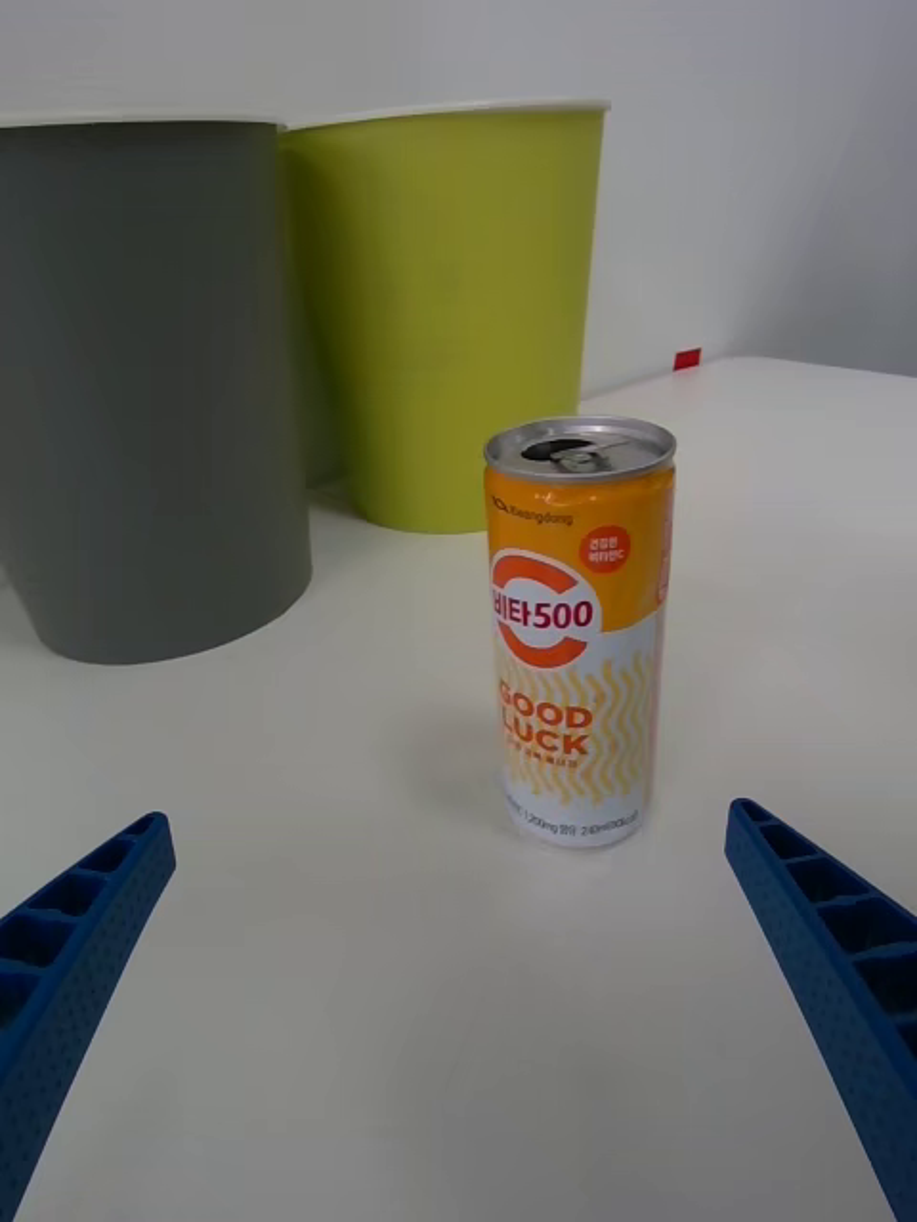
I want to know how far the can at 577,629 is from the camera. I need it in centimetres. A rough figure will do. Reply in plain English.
From the lens, the can at 577,629 is about 21 cm away.
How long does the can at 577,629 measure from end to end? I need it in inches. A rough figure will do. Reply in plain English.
Lengthwise, the can at 577,629 comes in at around 5 in.
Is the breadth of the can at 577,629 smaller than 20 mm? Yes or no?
no
